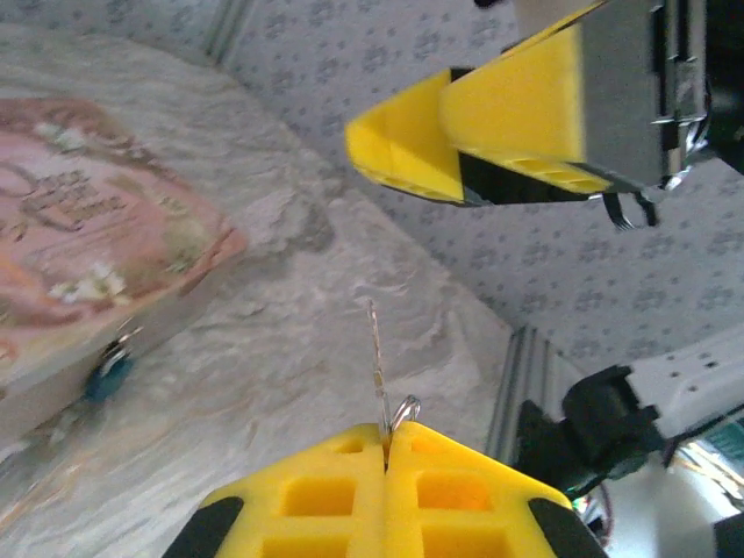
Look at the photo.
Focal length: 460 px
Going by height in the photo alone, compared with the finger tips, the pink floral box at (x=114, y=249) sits higher.
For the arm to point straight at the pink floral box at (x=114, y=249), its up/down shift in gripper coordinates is 0.03 m down.
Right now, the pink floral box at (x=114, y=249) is 0.24 m from the gripper tips.
